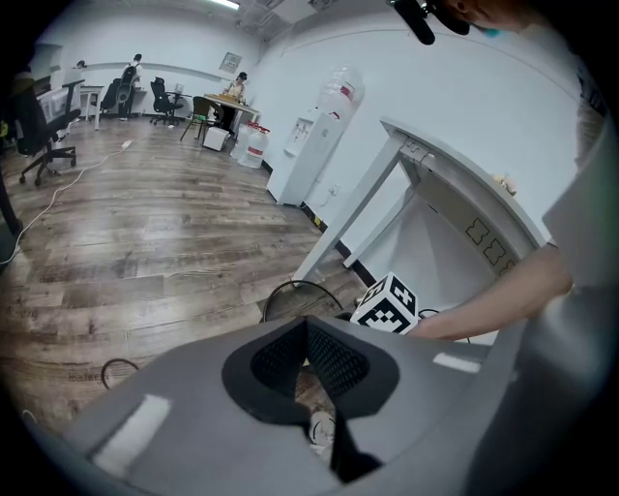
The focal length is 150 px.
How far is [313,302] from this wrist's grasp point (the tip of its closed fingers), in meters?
0.622

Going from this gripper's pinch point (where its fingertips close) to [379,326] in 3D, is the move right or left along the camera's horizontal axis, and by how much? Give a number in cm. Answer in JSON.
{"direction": "right", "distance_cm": 8.9}

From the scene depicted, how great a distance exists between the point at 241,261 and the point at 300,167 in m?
0.885

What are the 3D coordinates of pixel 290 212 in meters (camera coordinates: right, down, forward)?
(-0.141, -0.297, 1.274)

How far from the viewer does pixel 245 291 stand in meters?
0.567

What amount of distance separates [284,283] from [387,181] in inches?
35.88

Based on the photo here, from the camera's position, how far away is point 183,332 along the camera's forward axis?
0.340 m

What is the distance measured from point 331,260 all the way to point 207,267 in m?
0.771

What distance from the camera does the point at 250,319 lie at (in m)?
0.497

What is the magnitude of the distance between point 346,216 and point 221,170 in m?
1.405

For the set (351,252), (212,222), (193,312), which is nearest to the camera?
(193,312)

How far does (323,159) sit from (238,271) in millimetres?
1115

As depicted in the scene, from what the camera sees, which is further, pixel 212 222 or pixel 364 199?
pixel 212 222

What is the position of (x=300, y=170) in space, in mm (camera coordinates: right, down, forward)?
(-51, -629, 1127)

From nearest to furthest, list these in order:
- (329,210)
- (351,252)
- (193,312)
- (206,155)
(193,312) < (351,252) < (329,210) < (206,155)

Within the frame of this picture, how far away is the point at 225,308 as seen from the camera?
476mm

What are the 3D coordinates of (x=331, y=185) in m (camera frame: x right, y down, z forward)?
(0.212, -0.518, 1.186)

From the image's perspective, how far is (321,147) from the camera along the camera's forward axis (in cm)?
105.5

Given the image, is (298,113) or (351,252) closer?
(351,252)

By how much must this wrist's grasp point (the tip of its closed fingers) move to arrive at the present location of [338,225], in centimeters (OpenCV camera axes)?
(10.3, -12.6, 39.4)

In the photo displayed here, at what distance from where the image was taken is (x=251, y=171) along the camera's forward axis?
1574 millimetres

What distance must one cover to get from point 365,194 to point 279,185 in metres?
0.992

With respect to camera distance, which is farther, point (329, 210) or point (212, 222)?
point (329, 210)

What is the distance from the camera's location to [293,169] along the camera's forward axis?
3.577 feet

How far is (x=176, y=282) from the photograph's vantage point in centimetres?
43.3

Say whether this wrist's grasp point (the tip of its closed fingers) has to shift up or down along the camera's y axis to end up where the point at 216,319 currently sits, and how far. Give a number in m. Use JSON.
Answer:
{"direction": "down", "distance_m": 0.203}

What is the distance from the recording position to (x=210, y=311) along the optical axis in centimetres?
43.7
